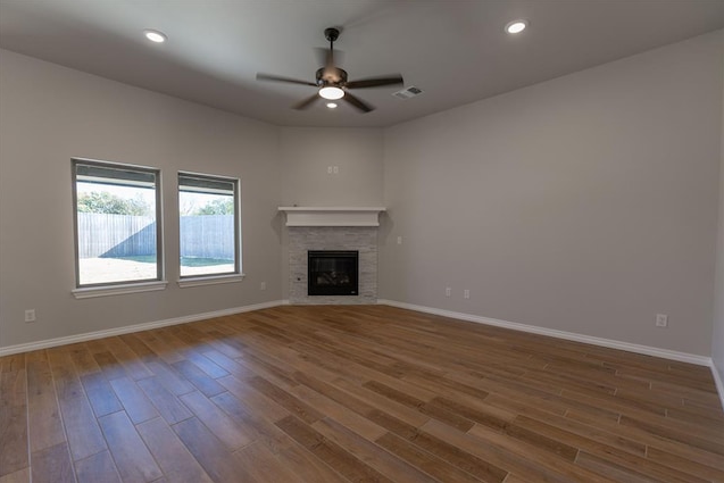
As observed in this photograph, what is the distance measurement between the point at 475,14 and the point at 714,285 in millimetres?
3189

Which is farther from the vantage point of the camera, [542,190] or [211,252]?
[211,252]

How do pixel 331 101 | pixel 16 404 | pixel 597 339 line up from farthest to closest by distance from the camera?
pixel 331 101 > pixel 597 339 > pixel 16 404

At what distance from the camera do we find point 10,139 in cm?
308

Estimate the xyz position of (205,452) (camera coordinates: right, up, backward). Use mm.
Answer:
(-867, -1167, -1736)

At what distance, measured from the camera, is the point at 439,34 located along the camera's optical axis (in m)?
2.83

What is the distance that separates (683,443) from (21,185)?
5.69 metres

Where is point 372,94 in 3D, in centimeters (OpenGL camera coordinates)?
(13, 188, -404)

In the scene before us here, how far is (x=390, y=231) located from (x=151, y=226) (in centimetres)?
346

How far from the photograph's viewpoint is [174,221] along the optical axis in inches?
166

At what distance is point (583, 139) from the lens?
3.47 m

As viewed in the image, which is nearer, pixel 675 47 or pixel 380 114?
pixel 675 47

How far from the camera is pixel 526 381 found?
258 centimetres

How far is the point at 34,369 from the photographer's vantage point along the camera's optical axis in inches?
108

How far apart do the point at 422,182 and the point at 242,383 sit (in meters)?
3.70

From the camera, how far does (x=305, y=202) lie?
17.7 ft

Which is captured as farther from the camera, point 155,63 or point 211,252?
point 211,252

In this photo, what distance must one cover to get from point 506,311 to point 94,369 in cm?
442

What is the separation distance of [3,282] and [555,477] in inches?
187

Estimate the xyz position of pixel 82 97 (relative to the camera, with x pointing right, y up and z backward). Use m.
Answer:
(-3.10, 1.60, -3.48)

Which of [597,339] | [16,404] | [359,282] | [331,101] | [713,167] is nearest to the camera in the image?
[16,404]

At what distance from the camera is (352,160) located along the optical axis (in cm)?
539

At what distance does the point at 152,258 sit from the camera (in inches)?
163
